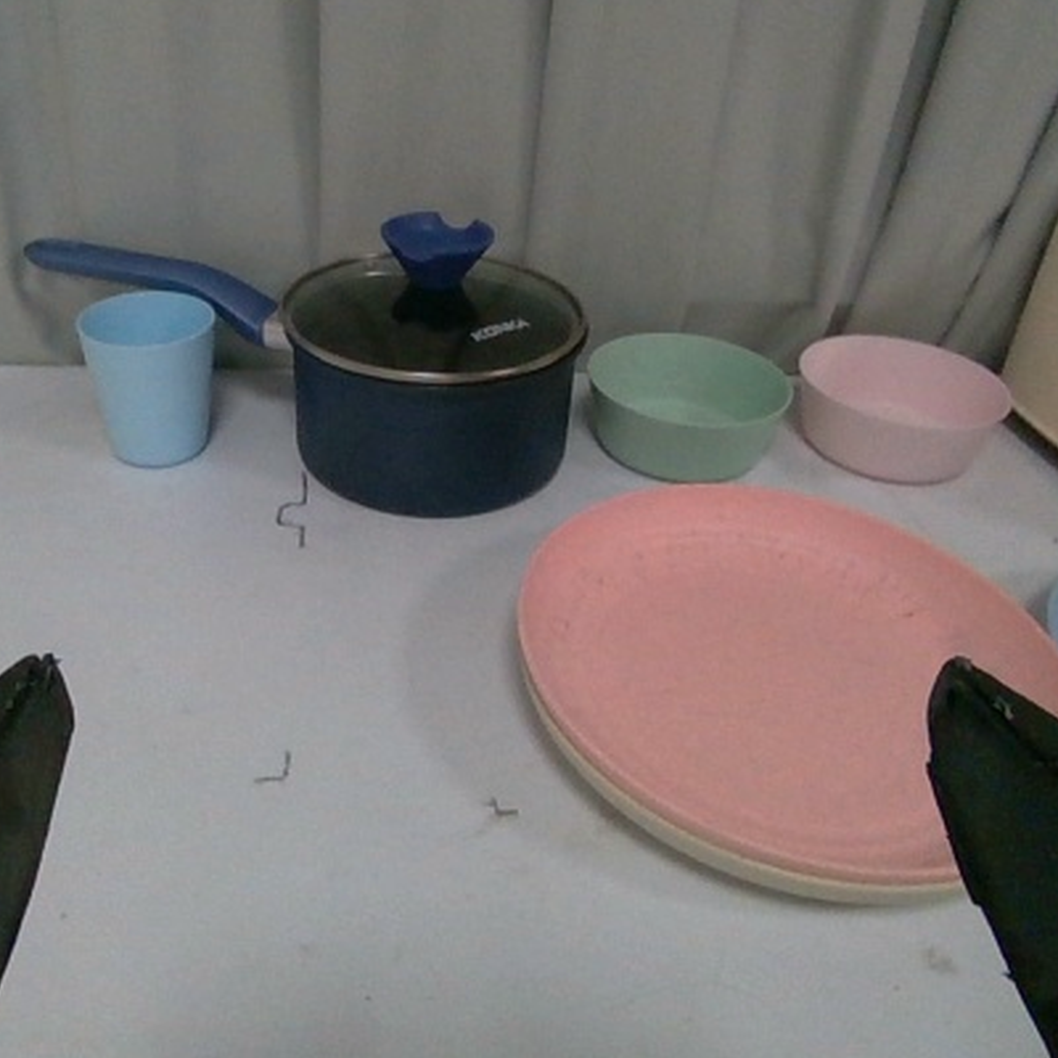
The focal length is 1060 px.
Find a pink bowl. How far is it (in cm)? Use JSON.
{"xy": [905, 390], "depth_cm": 67.3}
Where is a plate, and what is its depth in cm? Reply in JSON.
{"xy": [736, 646], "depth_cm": 47.3}
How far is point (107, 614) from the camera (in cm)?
49.7
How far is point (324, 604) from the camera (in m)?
0.506
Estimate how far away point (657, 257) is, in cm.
65.9
